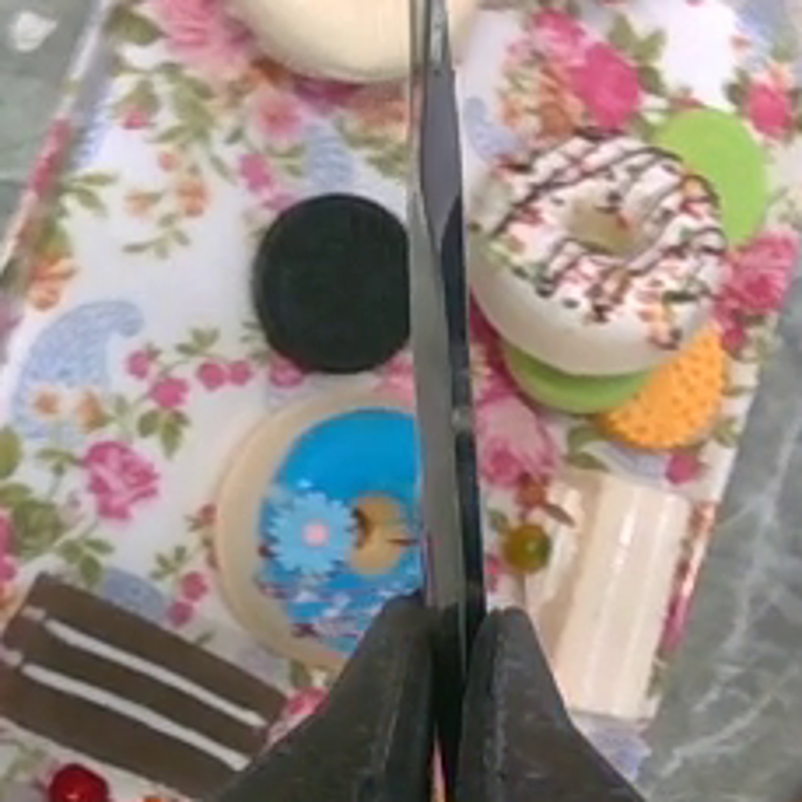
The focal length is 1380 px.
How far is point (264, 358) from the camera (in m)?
0.354
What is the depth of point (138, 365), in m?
0.339
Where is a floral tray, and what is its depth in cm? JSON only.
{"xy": [117, 372], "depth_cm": 33.7}
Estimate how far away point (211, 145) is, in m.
0.346
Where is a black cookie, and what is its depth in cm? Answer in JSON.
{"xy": [334, 253], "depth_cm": 34.9}
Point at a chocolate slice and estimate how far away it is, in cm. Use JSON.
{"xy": [85, 674], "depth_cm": 30.8}
